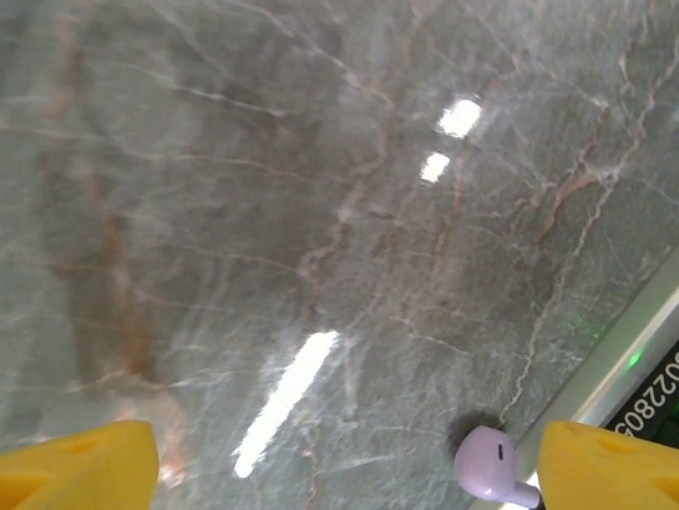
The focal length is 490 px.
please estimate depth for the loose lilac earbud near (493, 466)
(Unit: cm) 11.3 centimetres
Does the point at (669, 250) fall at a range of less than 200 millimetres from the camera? Yes
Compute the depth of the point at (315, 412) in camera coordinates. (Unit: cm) 11.1 centimetres
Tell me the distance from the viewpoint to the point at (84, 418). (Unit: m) 0.102 metres
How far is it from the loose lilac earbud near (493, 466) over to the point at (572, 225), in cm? 5.9 centimetres
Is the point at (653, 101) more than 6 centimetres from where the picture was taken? Yes
